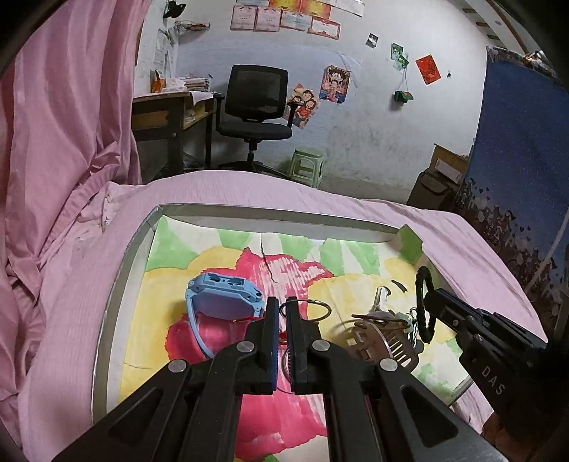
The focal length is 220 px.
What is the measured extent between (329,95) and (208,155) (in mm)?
1193

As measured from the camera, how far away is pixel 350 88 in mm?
1529

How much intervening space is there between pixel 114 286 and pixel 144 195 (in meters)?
0.243

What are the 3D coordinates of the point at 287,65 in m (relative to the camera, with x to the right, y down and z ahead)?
(0.054, -1.517, 1.346)

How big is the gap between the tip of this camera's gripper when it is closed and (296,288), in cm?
7.4

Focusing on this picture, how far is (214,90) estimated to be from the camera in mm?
1333

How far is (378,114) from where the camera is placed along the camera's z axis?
1.706 m

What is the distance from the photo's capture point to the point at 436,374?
145 mm

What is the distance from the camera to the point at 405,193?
2.329 meters

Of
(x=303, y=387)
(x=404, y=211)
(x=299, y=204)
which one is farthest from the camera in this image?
(x=404, y=211)

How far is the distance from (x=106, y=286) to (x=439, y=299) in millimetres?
277

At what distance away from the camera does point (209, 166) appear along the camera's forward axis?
1736 millimetres

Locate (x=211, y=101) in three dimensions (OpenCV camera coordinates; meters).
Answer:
(-0.456, -0.966, 1.155)

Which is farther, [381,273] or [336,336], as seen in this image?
[381,273]

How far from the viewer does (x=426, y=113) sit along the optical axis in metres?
1.699

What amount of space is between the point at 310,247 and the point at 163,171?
58.54 inches

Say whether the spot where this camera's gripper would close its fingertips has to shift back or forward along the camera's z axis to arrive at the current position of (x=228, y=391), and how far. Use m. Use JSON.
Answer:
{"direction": "back", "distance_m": 0.076}

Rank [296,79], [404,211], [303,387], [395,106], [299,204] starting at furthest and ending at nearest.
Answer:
[395,106] → [296,79] → [404,211] → [299,204] → [303,387]

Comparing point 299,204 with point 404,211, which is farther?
point 404,211

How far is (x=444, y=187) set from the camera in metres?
1.090

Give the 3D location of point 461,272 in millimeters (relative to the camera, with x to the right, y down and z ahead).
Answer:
(334, 46, 302)

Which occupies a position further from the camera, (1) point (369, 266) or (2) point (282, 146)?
(2) point (282, 146)

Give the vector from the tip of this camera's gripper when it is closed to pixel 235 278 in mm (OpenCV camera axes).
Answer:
(-30, -14, 13)

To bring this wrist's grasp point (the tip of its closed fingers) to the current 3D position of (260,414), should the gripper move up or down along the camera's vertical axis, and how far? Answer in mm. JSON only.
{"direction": "down", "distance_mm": 70}

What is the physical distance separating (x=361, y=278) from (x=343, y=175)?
209.6 centimetres

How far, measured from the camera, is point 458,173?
1.052 m

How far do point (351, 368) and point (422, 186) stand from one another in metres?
1.570
